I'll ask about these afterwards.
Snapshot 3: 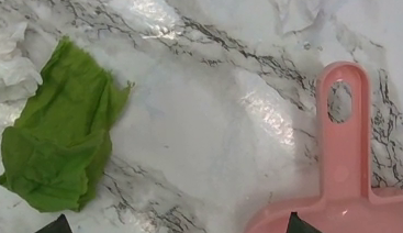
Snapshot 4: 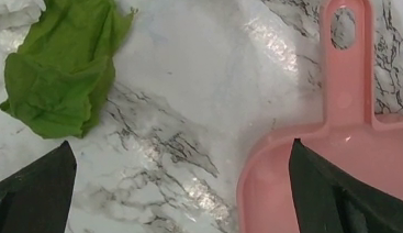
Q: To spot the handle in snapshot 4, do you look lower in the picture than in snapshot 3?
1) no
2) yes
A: 1)
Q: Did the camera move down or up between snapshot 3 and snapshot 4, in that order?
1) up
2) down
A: 2)
